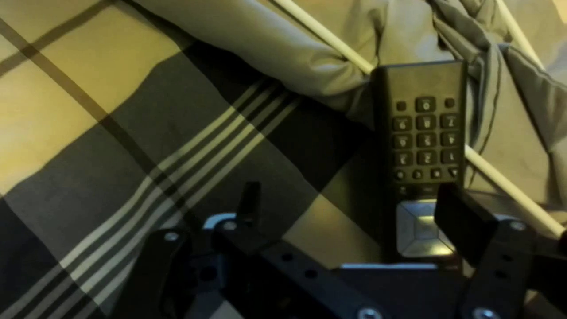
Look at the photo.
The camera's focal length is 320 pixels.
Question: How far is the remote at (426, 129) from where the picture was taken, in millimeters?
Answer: 182 millimeters

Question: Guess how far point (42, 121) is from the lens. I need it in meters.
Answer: 0.229 meters

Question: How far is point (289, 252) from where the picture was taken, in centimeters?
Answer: 9.4 centimeters

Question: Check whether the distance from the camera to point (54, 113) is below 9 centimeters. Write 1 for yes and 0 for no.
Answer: 0

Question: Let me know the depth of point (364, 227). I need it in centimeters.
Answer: 23.4 centimeters

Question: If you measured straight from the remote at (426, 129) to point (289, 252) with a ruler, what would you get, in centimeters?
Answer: 12.6 centimeters

